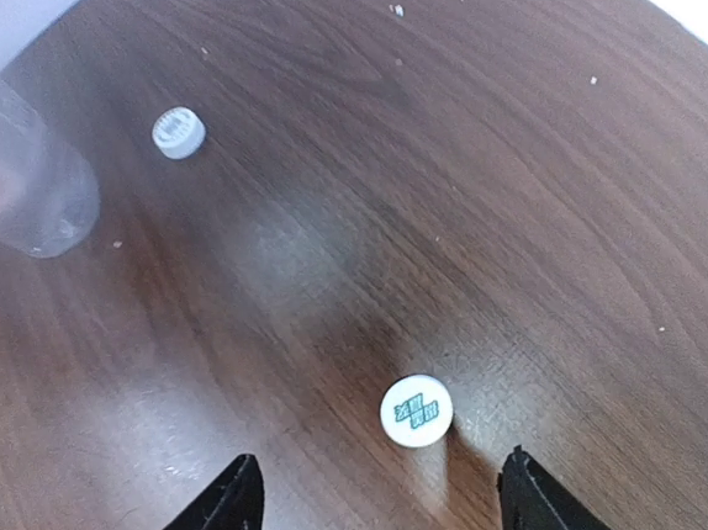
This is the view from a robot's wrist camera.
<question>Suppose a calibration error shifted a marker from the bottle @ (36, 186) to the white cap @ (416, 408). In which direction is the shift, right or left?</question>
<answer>Right.</answer>
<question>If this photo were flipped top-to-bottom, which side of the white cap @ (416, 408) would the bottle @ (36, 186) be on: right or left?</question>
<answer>Left.</answer>
